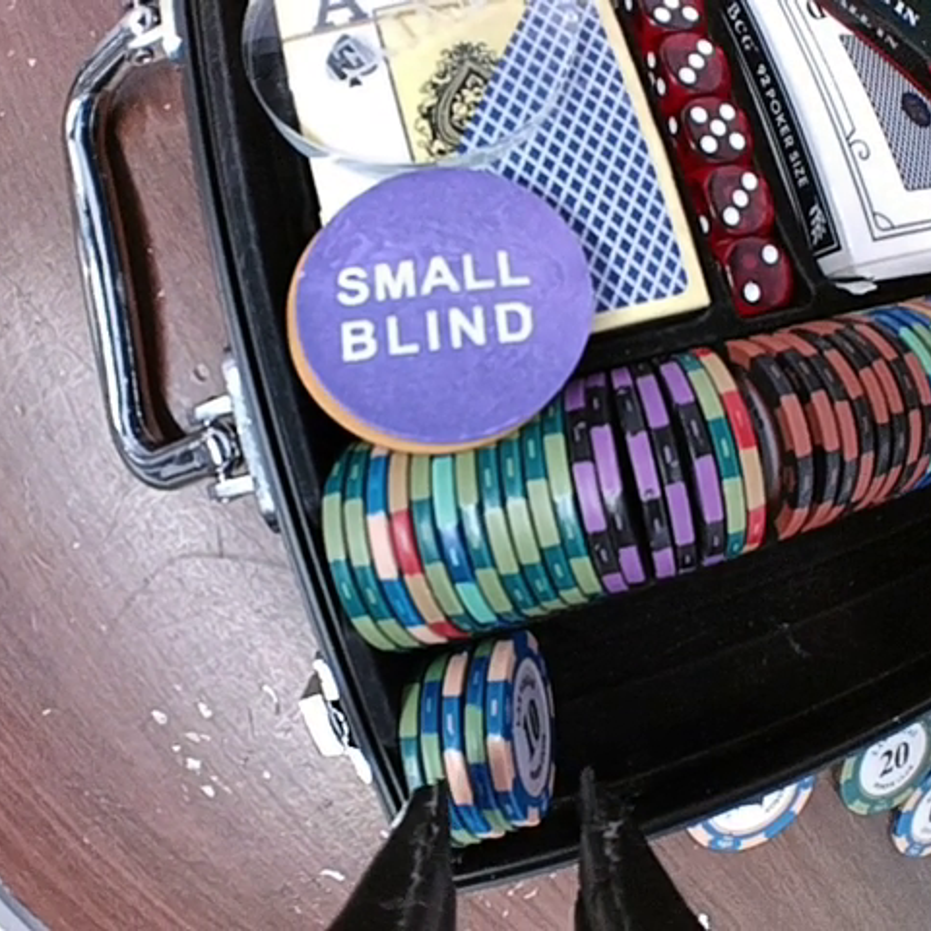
Q1. What is the Euclidean distance between the case handle @ column 165, row 454 and the blue-white poker chip @ column 755, row 823 in millimetres?
A1. 176

Q2. 30 millimetres: is the purple disc @ column 441, row 305 wider than that?
A2. Yes

Q3. At what distance from the camera does the blue-white poker chip @ column 755, row 823 appear in millimetres?
A3. 157

Q4. Which one's nearer, the black case @ column 712, row 687 or the purple disc @ column 441, row 305?
A4. purple disc

